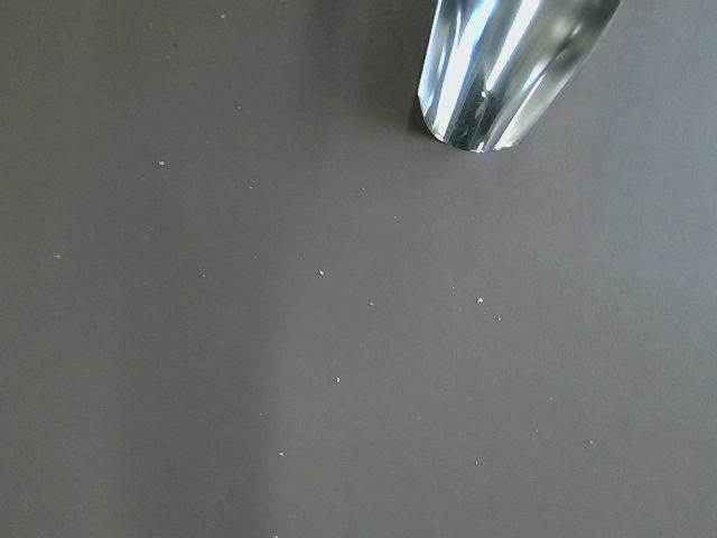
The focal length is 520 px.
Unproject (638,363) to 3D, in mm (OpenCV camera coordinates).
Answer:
(179, 62, 334)

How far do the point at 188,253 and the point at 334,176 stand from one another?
0.101 m

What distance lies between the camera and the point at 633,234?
32.8cm

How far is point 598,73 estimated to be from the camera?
0.320 metres

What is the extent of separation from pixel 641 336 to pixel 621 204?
0.086m

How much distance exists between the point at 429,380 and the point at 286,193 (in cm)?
14.8

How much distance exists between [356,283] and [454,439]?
119 millimetres

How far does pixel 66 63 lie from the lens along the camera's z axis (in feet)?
1.001

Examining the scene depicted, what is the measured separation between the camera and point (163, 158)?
0.311 meters

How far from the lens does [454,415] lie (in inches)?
13.02

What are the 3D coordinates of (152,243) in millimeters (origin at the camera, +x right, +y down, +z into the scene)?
(-126, -14, 315)

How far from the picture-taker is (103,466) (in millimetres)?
323

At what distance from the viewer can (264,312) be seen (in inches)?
12.62

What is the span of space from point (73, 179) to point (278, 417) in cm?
19.0

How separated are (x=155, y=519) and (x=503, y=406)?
232 millimetres

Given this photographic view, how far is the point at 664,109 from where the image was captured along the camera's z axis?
12.70 inches

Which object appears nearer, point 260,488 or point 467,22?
point 467,22

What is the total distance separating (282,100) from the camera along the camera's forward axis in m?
0.312

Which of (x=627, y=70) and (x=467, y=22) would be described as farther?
(x=627, y=70)

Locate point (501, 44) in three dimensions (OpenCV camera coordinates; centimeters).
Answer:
(8.1, -12.8, 29.8)

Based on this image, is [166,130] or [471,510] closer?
[166,130]
